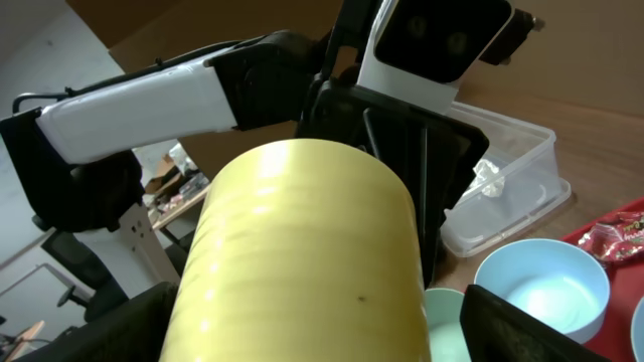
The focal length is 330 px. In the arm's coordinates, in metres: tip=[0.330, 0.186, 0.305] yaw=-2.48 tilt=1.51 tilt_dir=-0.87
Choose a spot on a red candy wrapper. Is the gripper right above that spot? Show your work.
Red candy wrapper: at (614, 240)
Where the gripper would land: (318, 300)
Error right in the image: about 0.199 m
Error up in the image: about 0.215 m
Image right, in the arm's axes = (cos(yaw), sin(yaw)) = (cos(-2.48), sin(-2.48)) = (-0.789, -0.614)
Image up, in the arm's axes = (-sin(yaw), cos(yaw)) = (0.614, -0.789)
Move = error right * image right + error up * image up = 0.199 * (-0.789, -0.614) + 0.215 * (0.614, -0.789) = (-0.025, -0.292) m
Goal = tip + move = (0.330, 0.186) + (-0.025, -0.292) = (0.305, -0.106) m
Length of the move = sqrt((-0.025)^2 + (-0.292)^2) = 0.293 m
Lined up (within 0.02 m)? 0.293 >= 0.02, so no
